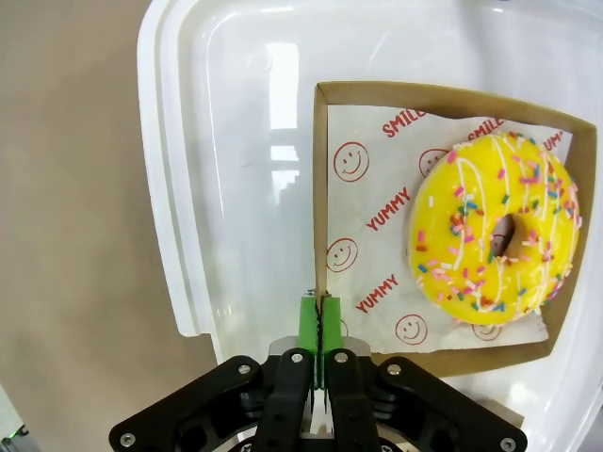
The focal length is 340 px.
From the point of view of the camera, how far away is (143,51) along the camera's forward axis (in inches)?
4.71

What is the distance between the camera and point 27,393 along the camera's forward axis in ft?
0.71

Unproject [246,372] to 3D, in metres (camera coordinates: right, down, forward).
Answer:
(-0.017, 0.043, 0.100)

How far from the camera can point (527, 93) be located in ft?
0.47

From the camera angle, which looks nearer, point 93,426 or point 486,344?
point 486,344

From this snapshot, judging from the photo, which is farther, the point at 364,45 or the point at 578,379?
the point at 578,379

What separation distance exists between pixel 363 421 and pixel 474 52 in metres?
0.17

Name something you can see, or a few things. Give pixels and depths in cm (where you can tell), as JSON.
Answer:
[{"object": "cardboard box", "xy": [451, 94], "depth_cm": 12.7}, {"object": "paper liner", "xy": [373, 179], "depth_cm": 15.6}, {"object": "yellow sprinkled donut", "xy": [496, 240]}, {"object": "white tray", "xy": [235, 188], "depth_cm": 15.9}]

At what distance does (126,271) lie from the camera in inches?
7.08

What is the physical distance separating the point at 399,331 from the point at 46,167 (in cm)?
23.0

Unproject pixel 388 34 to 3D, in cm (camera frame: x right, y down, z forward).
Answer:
(4.0, -9.2, 13.6)

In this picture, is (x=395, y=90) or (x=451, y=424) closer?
(x=451, y=424)

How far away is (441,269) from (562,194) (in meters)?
0.07

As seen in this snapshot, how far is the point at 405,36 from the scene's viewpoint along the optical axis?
137mm

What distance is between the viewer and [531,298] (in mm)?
137

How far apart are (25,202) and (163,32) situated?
0.15 meters

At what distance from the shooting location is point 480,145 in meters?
0.13

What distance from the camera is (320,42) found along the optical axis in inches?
5.45
